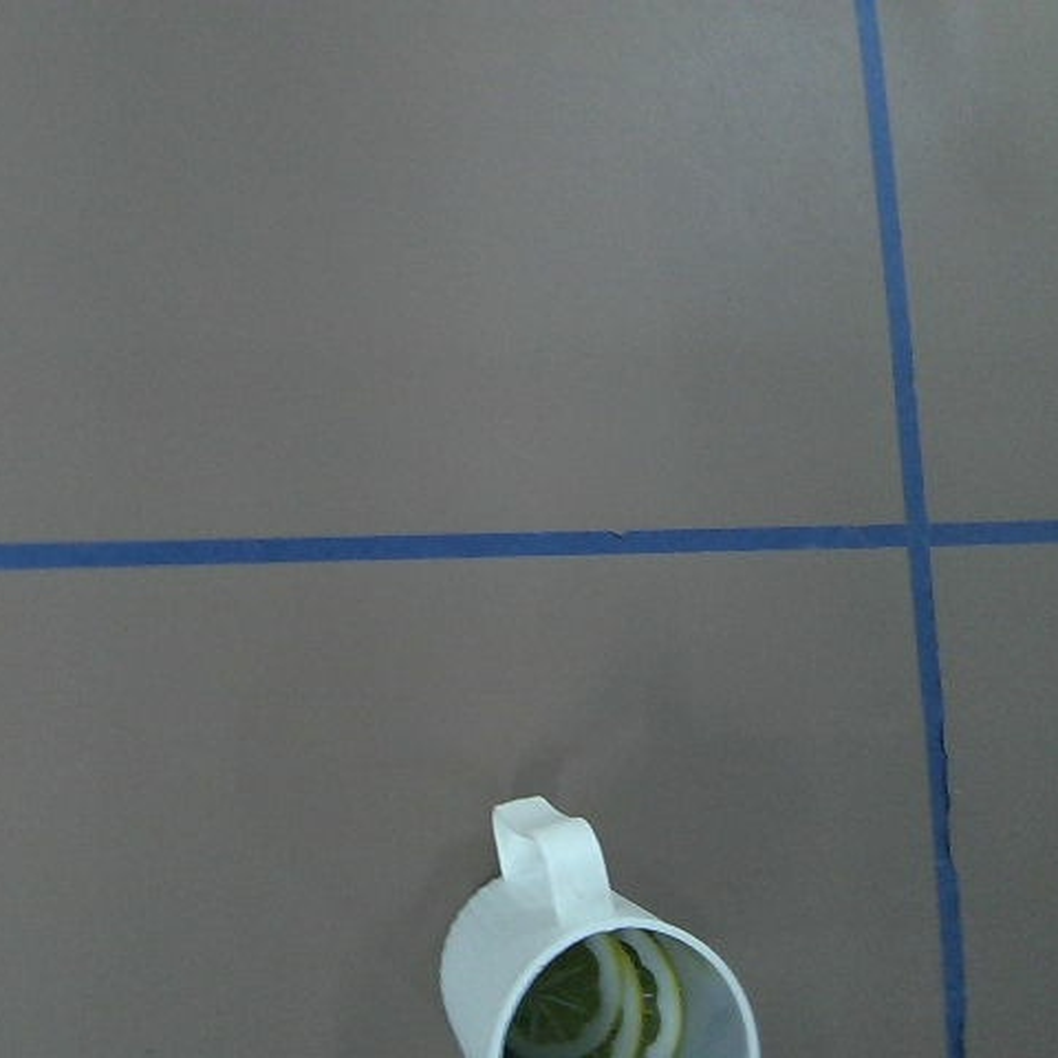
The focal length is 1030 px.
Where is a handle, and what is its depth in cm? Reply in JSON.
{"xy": [549, 849], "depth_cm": 31.1}
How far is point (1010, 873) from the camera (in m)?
0.384
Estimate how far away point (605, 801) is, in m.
0.360
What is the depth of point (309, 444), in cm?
35.5
